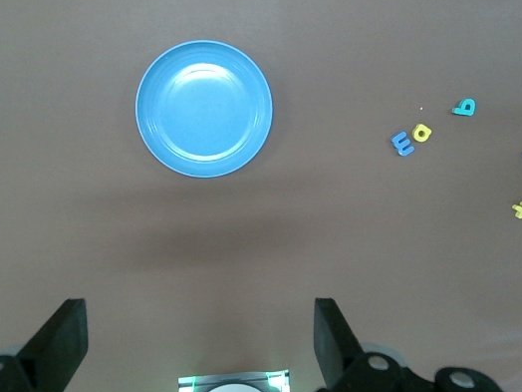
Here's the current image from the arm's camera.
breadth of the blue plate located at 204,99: 196 mm
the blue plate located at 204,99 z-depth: 572 mm
